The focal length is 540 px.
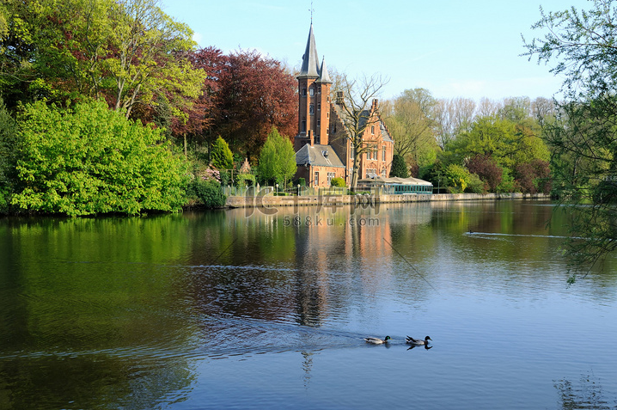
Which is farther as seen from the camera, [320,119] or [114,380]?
[320,119]

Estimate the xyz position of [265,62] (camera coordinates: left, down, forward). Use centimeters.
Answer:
(509, -1673, 6307)

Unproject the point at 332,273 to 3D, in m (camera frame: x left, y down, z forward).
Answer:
(-0.79, 2.22, 17.34)

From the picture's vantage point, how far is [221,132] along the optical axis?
63.4m

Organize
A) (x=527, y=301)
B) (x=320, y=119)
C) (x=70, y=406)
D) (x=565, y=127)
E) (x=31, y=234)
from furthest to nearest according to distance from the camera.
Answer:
(x=320, y=119)
(x=31, y=234)
(x=527, y=301)
(x=565, y=127)
(x=70, y=406)

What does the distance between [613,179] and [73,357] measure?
9929 mm

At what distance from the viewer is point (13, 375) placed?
8.47m

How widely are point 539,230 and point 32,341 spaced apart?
29190 millimetres

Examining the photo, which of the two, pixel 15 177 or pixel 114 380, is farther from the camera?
pixel 15 177

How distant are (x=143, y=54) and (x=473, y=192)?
5364 centimetres

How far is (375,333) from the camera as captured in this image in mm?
10904

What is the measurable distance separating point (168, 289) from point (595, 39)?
11.5 m

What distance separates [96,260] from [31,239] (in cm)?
638

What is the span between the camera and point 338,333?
10.9 metres

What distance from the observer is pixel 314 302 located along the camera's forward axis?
13.3 metres

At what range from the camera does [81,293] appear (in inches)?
543

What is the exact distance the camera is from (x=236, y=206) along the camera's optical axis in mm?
47302

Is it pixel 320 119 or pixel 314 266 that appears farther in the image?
pixel 320 119

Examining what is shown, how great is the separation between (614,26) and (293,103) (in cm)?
5653

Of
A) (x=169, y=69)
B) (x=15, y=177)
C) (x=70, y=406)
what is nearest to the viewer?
(x=70, y=406)

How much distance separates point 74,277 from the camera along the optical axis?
15.7 m

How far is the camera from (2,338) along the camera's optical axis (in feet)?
33.4

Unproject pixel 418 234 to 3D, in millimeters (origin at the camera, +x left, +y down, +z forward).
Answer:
(-6084, 1609, 29607)
